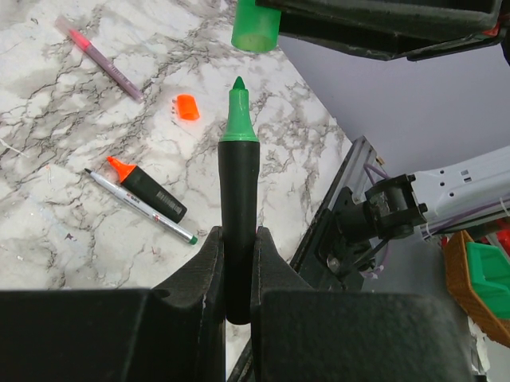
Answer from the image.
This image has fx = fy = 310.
1. The thin pink pen located at (64, 25): which way does the bright green cap located at (256, 31) have to move to get there, right or left?
left
2. With the camera as the reference point, is the thin pink pen located at (64, 25) closer or farther than the bright green cap located at (256, 31)?
farther
3. To bring the bright green cap located at (256, 31) to the orange-tipped marker located at (135, 179), should the robot move it toward the left or the right side of the image?
left
4. With respect to the camera, is the bright green cap located at (256, 31) moved farther or closer when it's brought to the orange-tipped marker located at (135, 179)?
farther
5. With the gripper fingers opening to 0.5 inches, is the orange-tipped marker located at (135, 179) too wide to fit between them? Reply YES or NO.
YES
6. Considering only the vertical axis of the image, is the bright green cap located at (256, 31) down or up from the orange-tipped marker located at (135, 179)?
up
